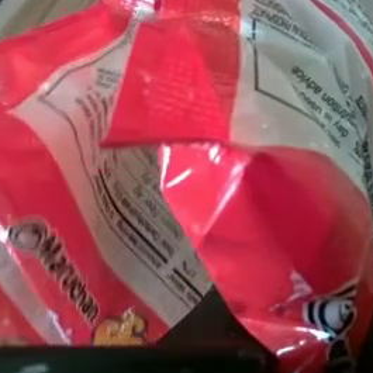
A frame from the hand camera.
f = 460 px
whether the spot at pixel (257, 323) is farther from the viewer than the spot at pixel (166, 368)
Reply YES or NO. YES
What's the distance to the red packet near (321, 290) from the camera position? approx. 6.4 cm
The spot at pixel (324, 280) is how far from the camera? approx. 6.4 cm
